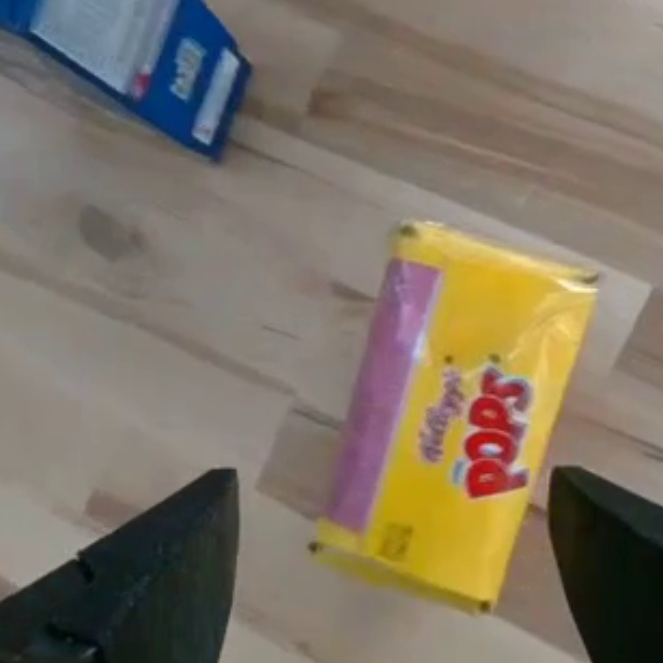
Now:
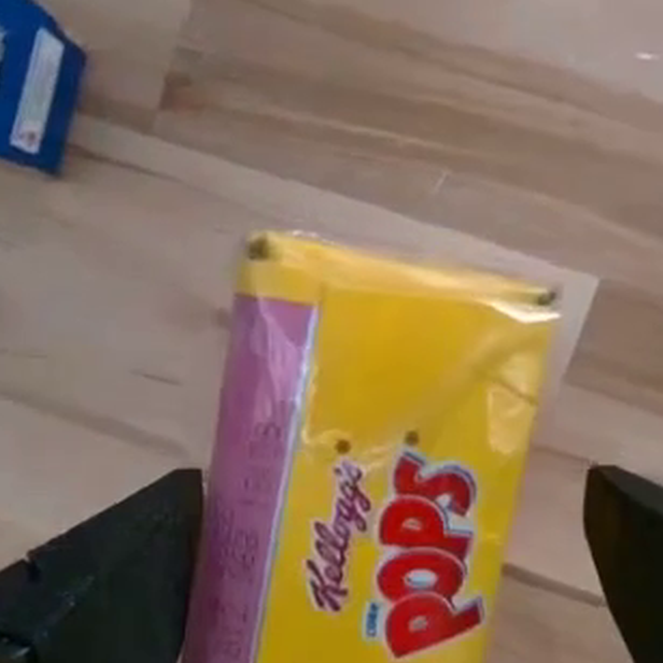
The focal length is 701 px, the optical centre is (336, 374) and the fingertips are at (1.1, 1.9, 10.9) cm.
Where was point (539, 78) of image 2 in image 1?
[617, 116]
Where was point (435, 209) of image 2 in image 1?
[521, 216]
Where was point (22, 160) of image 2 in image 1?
[198, 148]
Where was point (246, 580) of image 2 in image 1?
[377, 440]
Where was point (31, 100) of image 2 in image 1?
[210, 102]
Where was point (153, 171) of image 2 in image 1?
[294, 165]
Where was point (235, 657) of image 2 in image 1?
[365, 488]
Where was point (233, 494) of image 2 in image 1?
[375, 384]
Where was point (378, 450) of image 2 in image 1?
[471, 364]
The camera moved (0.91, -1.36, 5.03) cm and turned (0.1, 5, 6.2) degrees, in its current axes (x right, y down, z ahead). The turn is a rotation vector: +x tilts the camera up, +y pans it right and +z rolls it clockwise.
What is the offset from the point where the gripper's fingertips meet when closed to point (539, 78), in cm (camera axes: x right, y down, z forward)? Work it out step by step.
Match in image 1: (617, 116)
Lens distortion: small
With the camera's turn undone = (617, 116) rotated by (-0.1, -5, -6.2) degrees = (520, 100)
Parallax in y = 100 − 78 = 22 px
Pixels from centre = 100 − 374 = -274 px
Depth = (focal length × move down − pixels from centre × move ahead) / parallax = (701 × (-1.36) − (-274) × 5.03) / 22 = (-953.36 − (-1378.22)) / 22 = 424.86 / 22 = 19.3 cm
Right of the camera = (x − centre x) × depth / focal length = (539 − 336) × 19.3 / 701 = 5.6 cm
Down from the camera = (y − centre y) × depth / focal length = (78 − 374) × 19.3 / 701 = -8.1 cm
Offset = (right, down, depth) − fingertips = (5.6, -8.1, 19.3) − (1.1, 1.9, 10.9) = (4.5, -10.0, 8.4) cm
Would closing now pinch that exact spot? no
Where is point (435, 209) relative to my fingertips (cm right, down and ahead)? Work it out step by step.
Match in image 1: (521, 216)
Lens distortion: small
With the camera's turn undone = (521, 216) rotated by (-0.1, -5, -6.2) degrees = (439, 205)
Parallax in x = 439 − 435 = 4 px, too small to triangulate
Depth ≈ 20.7 cm
Right of the camera = (x − centre x) × depth / focal length = (435 − 336) × 20.7 / 701 = 2.9 cm
Down from the camera = (y − centre y) × depth / focal length = (209 − 374) × 20.7 / 701 = -4.9 cm
Offset = (right, down, depth) − fingertips = (2.9, -4.9, 20.7) − (1.1, 1.9, 10.9) = (1.8, -6.8, 9.8) cm
Would closing now pinch that exact spot? no
